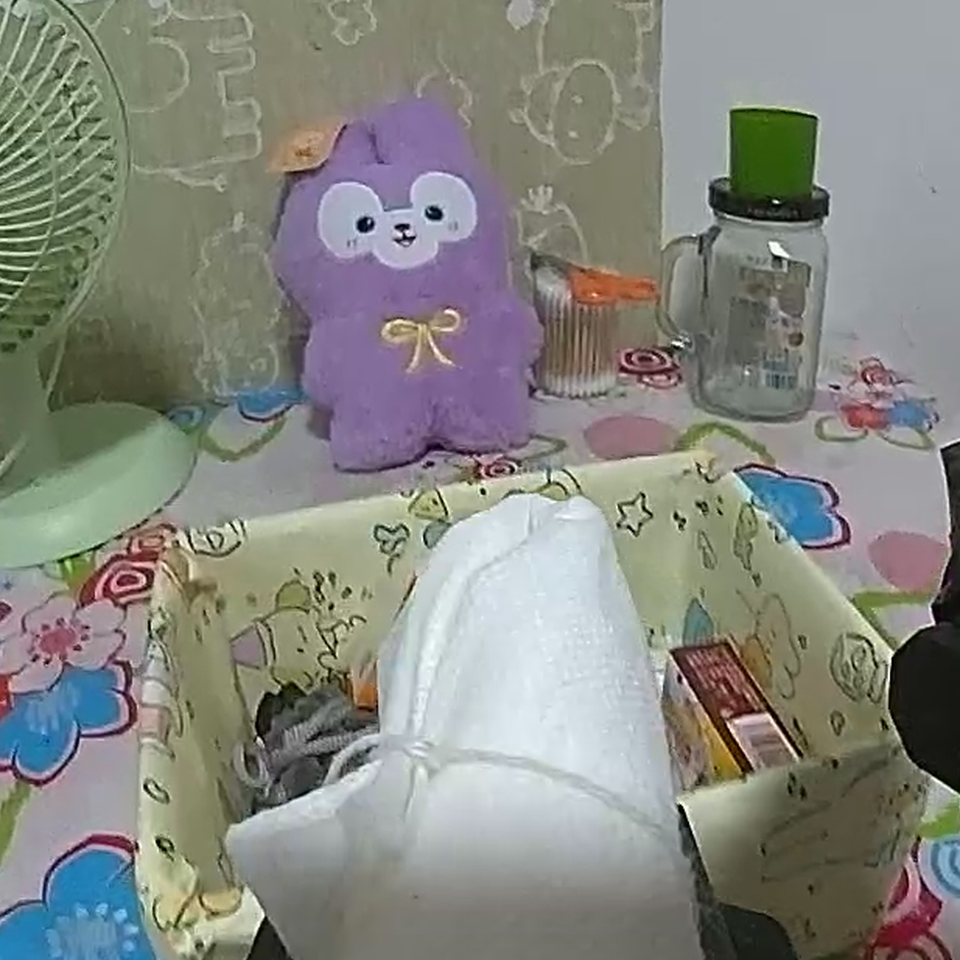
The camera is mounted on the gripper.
Suppose the right side of the image were blacked out. Would the part of the pale yellow cartoon-print fabric bin at <265, 602> be hidden?

No.

To look directly at the pale yellow cartoon-print fabric bin at <265, 602>, should a person facing the camera head-on turn right or left?

Right.

